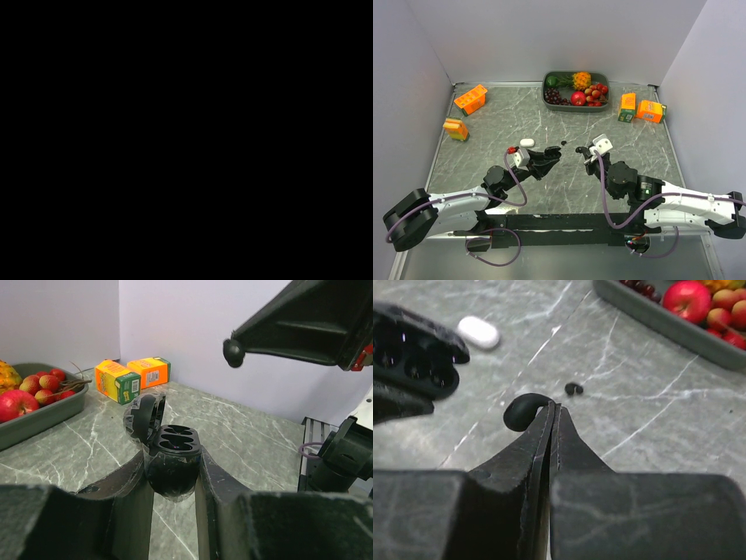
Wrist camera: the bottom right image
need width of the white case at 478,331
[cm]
~4.3 centimetres
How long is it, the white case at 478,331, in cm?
~6.9 centimetres
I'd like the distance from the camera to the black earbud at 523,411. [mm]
~146 millimetres
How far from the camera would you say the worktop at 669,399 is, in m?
~0.507 metres
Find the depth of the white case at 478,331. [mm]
~503 millimetres
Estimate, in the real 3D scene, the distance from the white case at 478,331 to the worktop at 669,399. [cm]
~31.1 centimetres
